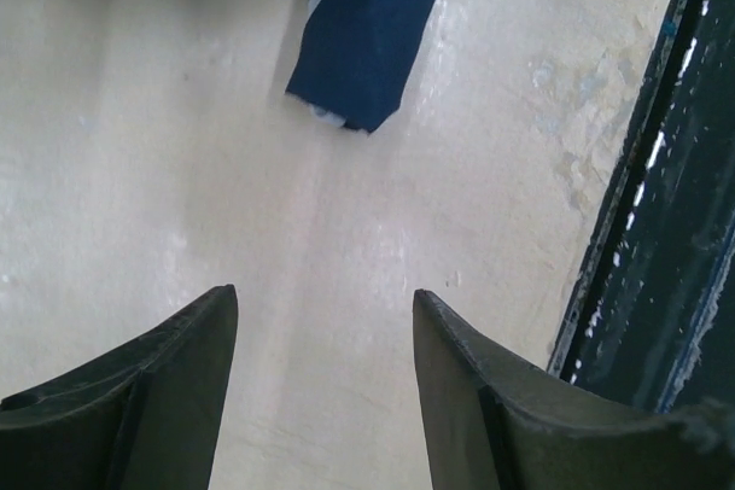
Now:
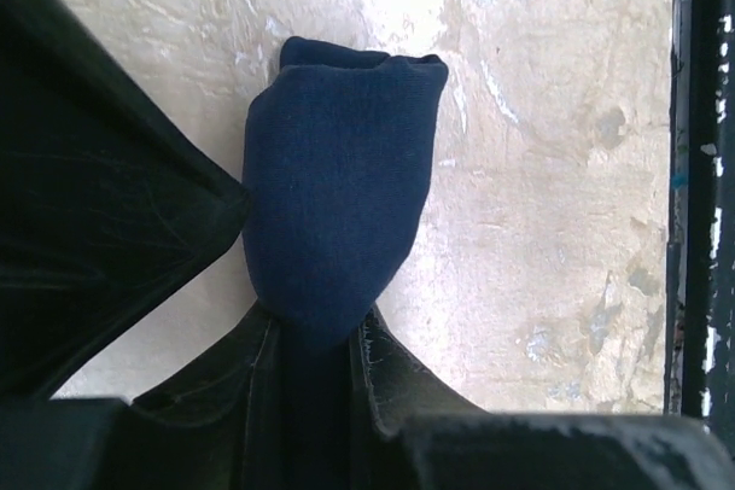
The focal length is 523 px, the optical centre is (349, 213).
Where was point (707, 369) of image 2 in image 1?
[648, 167]
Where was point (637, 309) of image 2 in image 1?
[616, 91]
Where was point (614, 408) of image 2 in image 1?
[574, 165]
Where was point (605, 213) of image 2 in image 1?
[619, 1]
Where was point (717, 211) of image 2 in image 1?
[693, 41]
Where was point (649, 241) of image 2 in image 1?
[641, 42]
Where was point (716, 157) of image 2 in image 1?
[705, 0]
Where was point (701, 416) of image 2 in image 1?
[632, 205]
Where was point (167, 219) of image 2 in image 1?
moved
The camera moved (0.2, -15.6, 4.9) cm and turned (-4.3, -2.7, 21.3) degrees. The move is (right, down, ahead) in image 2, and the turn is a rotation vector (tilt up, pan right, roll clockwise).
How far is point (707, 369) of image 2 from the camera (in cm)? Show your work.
Same point in image 1: (648, 167)
Lens distortion: small
Corrected for the turn = (648, 167) rotated by (4.3, 2.7, -21.3) degrees = (640, 11)
Parallax in y = 11 - 369 = -358 px
Pixels from centre = 11 - 213 = -202 px
Depth = (focal length * move down - pixels from centre * move ahead) / parallax = (523 * (-15.6) - (-202) * 4.9) / (-358) = (-8158.8 - (-989.8)) / (-358) = -7169 / (-358) = 20.0 cm
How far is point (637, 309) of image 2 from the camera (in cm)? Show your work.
Same point in image 1: (616, 91)
Lens distortion: small
Corrected for the turn = (616, 91) rotated by (4.3, 2.7, -21.3) degrees = (581, -53)
Parallax in y = -53 - 309 = -362 px
Pixels from centre = -53 - 213 = -266 px
Depth = (focal length * move down - pixels from centre * move ahead) / parallax = (523 * (-15.6) - (-266) * 4.9) / (-362) = (-8158.8 - (-1303.4)) / (-362) = -6855.4 / (-362) = 18.9 cm
